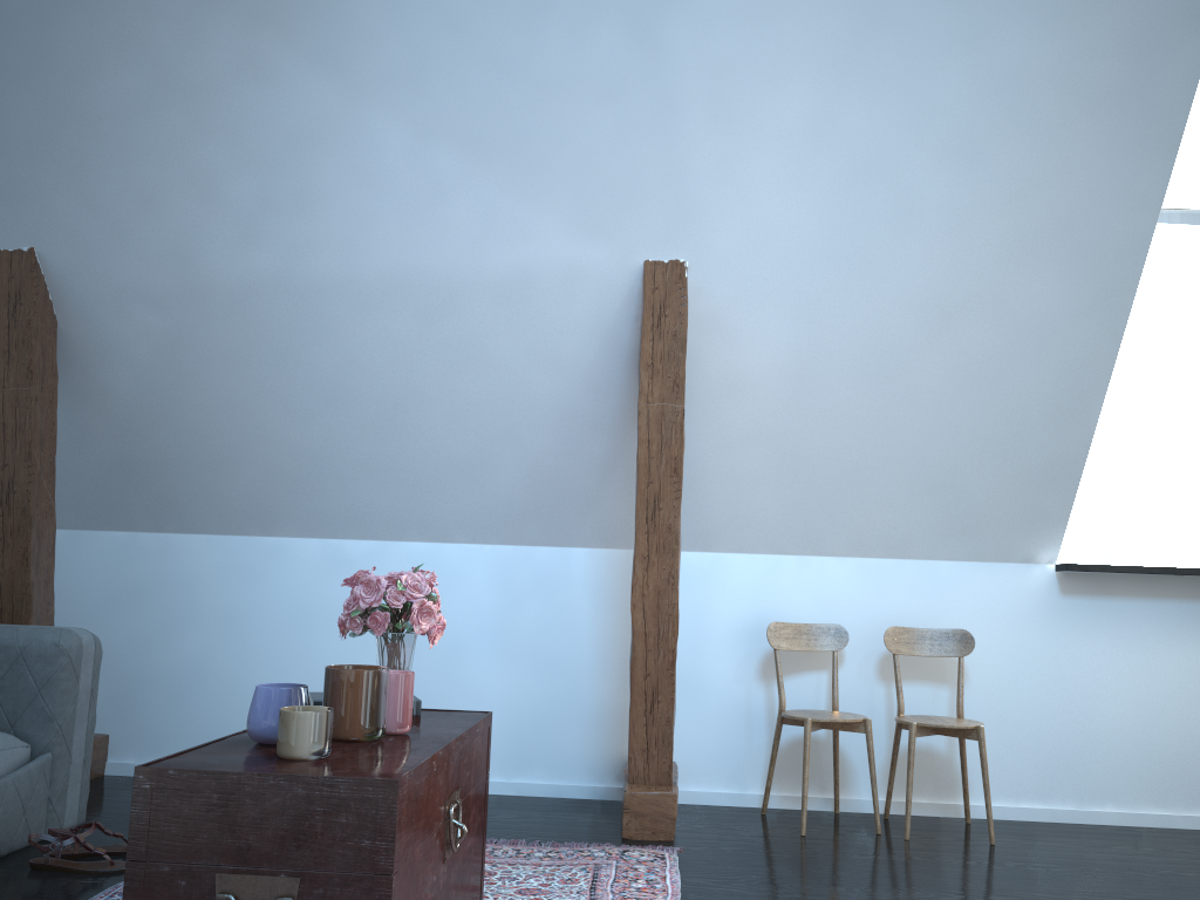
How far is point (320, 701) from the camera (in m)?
2.435
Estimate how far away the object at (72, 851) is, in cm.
278.0
